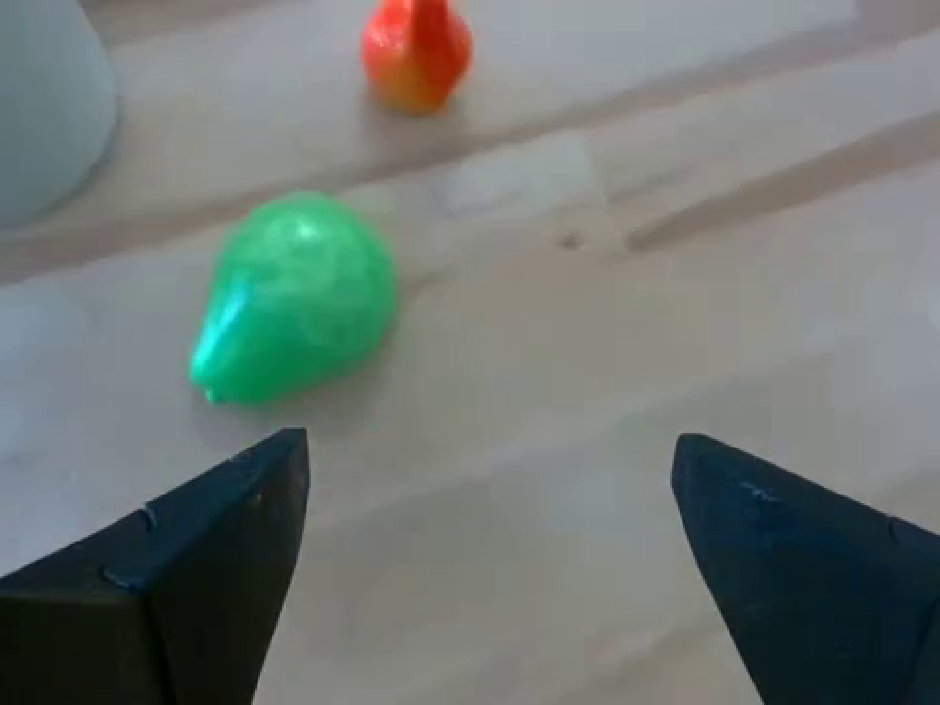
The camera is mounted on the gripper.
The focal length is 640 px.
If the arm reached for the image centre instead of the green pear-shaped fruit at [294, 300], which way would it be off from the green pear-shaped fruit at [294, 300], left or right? right
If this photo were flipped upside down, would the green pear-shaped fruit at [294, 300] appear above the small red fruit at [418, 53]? yes
